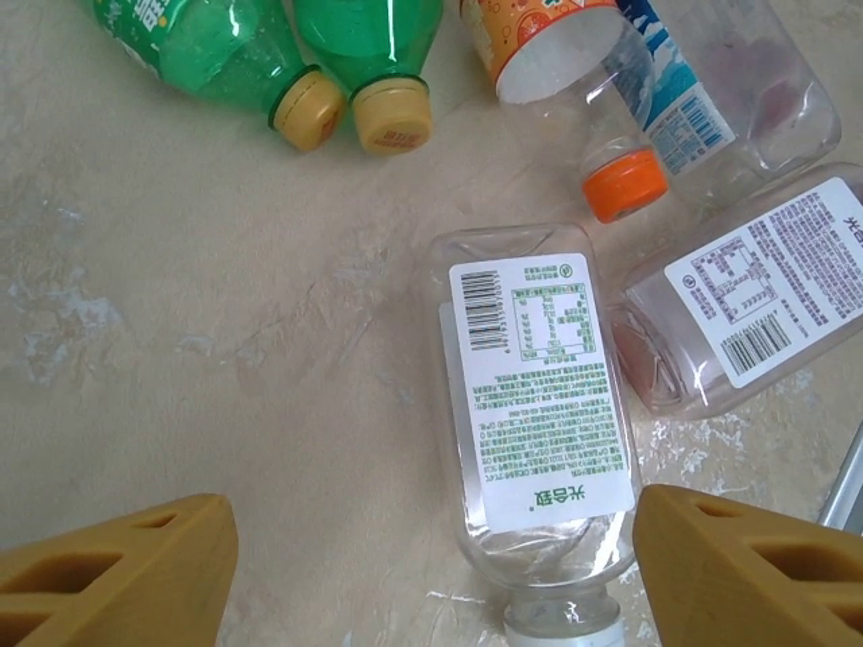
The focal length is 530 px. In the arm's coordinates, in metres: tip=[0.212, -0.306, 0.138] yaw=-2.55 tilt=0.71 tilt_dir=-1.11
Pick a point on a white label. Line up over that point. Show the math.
White label: at (765, 290)
Going straight down, the gripper lands at: (395, 478)
Offset right in the image: about 0.139 m
Offset up in the image: about 0.072 m
Image right, in the arm's axes = (cos(yaw), sin(yaw)) = (cos(-2.55), sin(-2.55)) = (-0.830, -0.558)
Image up, in the arm's axes = (-sin(yaw), cos(yaw)) = (0.558, -0.830)
Move = offset right * image right + offset up * image up = 0.139 * (-0.830, -0.558) + 0.072 * (0.558, -0.830) = (-0.075, -0.137) m
New position = tip + move = (0.212, -0.306) + (-0.075, -0.137) = (0.137, -0.443) m
Length of the move = sqrt((-0.075)^2 + (-0.137)^2) = 0.156 m
Lined up to begin with (within 0.02 m)? 0.156 >= 0.02, so no
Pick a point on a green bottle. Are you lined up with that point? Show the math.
Green bottle: at (372, 43)
Going straight down, the gripper lands at: (395, 478)
Offset right in the image: about -0.015 m
Offset up in the image: about 0.164 m
Image right, in the arm's axes = (cos(yaw), sin(yaw)) = (cos(-2.55), sin(-2.55)) = (-0.830, -0.558)
Image up, in the arm's axes = (-sin(yaw), cos(yaw)) = (0.558, -0.830)
Move = offset right * image right + offset up * image up = -0.015 * (-0.830, -0.558) + 0.164 * (0.558, -0.830) = (0.104, -0.128) m
New position = tip + move = (0.212, -0.306) + (0.104, -0.128) = (0.316, -0.434) m
Length of the move = sqrt(0.104^2 + (-0.128)^2) = 0.165 m
Lined up (within 0.02 m)? 0.165 >= 0.02, so no
